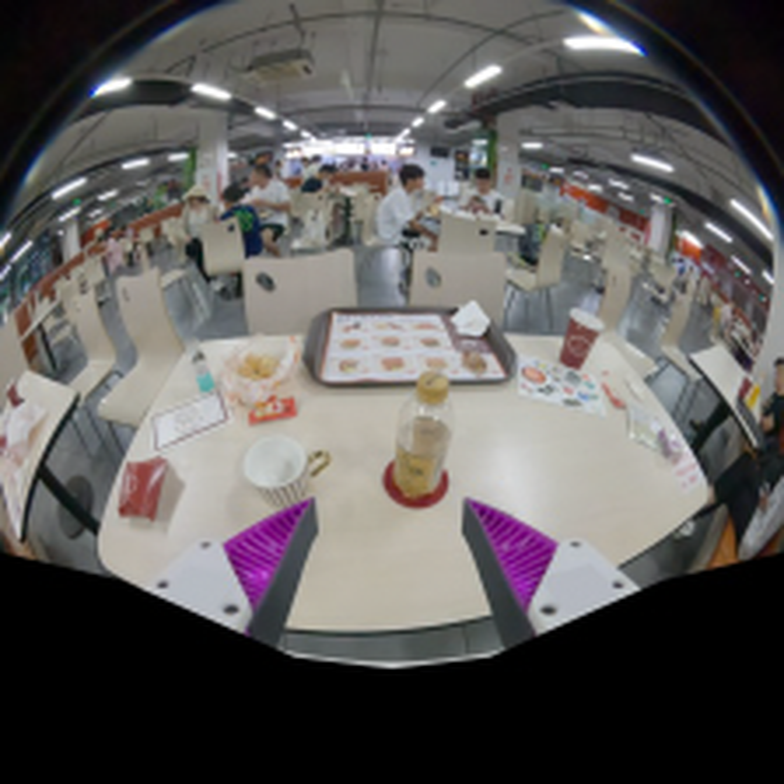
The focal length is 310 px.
Operator: Grasp planning: width of the tall bottle seen at <425, 421> in centimetres?
Robot: 5.0 centimetres
